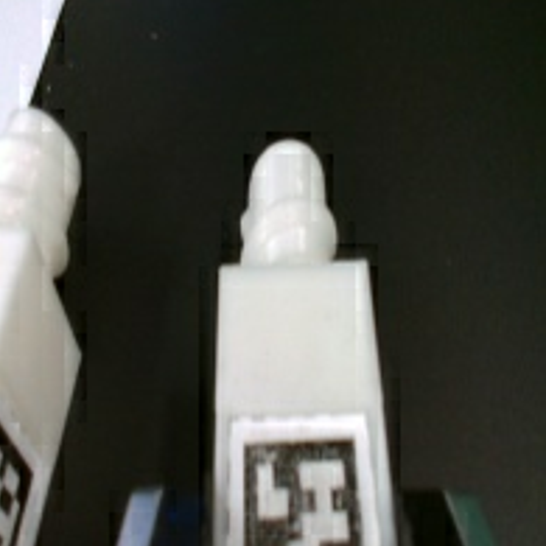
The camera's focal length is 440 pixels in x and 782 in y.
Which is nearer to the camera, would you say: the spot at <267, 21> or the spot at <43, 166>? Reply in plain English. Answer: The spot at <43, 166> is the nearer one.
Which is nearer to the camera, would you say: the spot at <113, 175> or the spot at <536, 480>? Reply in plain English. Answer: The spot at <536, 480> is the nearer one.
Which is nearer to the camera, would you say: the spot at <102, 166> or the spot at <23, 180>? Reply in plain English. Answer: The spot at <23, 180> is the nearer one.
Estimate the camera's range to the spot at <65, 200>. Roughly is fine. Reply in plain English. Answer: Depth: 114 mm.
